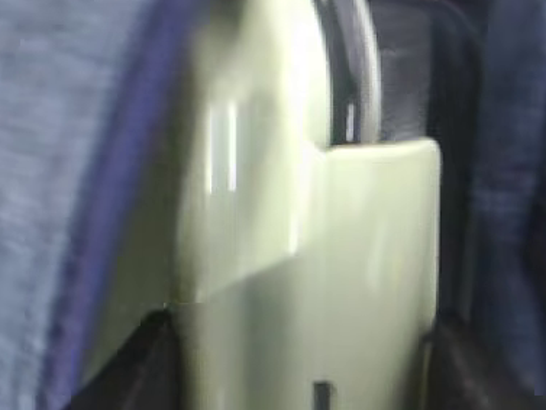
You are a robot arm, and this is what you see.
The lunch box at column 303, row 322: more than 5.3 centimetres from the lens or not? Answer in JSON.
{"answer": true}
Let me know the depth of pixel column 348, row 378. In cm, please. Answer in JSON.
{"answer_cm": 9.5}
Is pixel column 288, row 354 in excess of 5 centimetres from the lens? Answer in JSON.
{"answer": true}
From where this photo was taken, how far away is pixel column 258, row 332 (cm)? Answer in JSON.
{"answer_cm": 9.5}
Can you tell how far pixel column 300, row 293 is from the camera (cm)? Answer in JSON.
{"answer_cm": 9.2}
